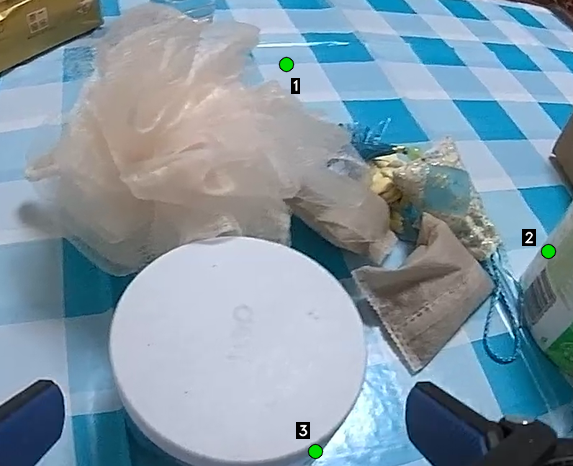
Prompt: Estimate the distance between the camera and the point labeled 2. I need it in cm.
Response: 30.2 cm.

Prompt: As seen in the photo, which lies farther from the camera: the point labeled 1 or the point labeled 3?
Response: The point labeled 1.

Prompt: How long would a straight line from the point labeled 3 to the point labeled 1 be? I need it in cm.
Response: 36.0 cm.

